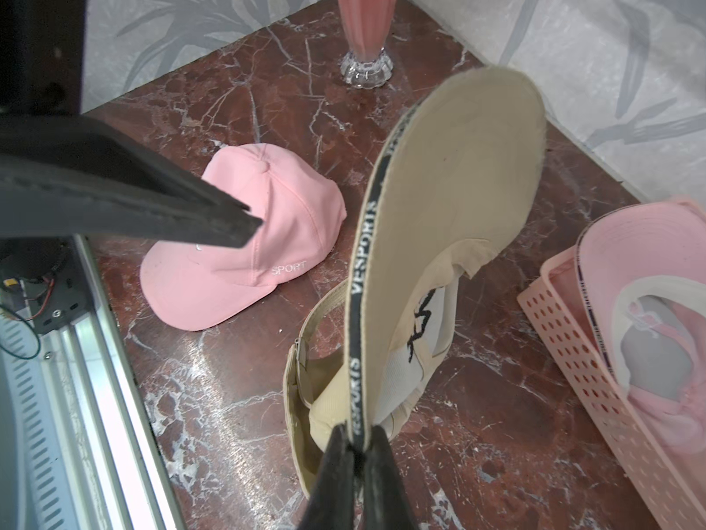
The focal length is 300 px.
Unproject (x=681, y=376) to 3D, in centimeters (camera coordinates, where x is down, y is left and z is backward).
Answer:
(10.8, -34.1, -30.4)

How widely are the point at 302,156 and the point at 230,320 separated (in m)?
0.262

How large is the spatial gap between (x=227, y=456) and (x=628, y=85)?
2.252 ft

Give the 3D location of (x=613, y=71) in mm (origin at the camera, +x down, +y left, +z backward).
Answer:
(-253, -365, -414)

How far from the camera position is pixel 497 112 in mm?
120

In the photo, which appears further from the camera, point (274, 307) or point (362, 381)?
point (274, 307)

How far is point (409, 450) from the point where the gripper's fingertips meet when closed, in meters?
0.289

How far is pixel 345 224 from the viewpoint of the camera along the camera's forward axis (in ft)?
1.441

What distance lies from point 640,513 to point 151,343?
59.1 centimetres

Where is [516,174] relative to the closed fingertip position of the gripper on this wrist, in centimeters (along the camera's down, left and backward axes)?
(-9.2, -7.7, -4.9)

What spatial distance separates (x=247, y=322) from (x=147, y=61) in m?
0.555

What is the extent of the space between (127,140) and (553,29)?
1.949 ft

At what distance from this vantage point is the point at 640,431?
27.2 centimetres

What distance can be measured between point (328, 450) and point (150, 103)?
0.663 meters

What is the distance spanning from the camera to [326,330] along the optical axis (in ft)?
1.272

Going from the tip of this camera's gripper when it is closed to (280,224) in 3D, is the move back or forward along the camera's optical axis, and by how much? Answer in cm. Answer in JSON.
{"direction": "forward", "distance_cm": 23.7}

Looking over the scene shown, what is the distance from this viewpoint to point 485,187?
13.4 centimetres

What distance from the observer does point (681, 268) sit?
1.020 feet

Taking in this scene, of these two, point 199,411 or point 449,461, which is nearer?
point 449,461

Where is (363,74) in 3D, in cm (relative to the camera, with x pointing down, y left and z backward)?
(-30.8, -1.9, -51.9)

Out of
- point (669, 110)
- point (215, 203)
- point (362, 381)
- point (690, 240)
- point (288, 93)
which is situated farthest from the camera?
point (288, 93)

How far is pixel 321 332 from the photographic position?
1.271 feet

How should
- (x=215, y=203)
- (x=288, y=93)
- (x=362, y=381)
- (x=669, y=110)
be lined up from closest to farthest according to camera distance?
(x=362, y=381) < (x=215, y=203) < (x=669, y=110) < (x=288, y=93)

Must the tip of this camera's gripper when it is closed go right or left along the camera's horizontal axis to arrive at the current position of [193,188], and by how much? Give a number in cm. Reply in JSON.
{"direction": "left", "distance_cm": 5.1}

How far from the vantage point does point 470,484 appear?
323mm

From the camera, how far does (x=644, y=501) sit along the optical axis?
1.007 feet

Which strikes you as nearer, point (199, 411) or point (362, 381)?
point (362, 381)
